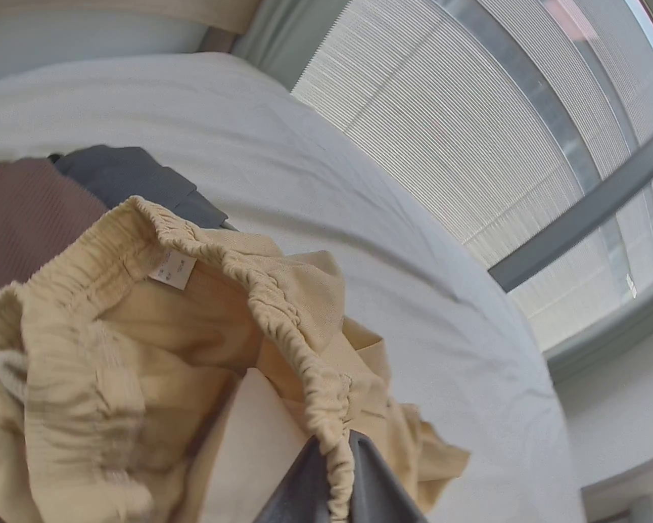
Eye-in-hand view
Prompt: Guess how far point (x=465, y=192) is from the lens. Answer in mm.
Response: 1140 mm.

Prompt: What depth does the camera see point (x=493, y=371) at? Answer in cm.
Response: 48.3 cm.

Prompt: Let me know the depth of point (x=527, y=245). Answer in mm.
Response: 1178 mm.

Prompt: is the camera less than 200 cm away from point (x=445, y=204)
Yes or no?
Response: Yes.

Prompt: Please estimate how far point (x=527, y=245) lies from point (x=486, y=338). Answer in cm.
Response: 93.3 cm.

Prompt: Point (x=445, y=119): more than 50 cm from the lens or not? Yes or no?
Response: Yes.

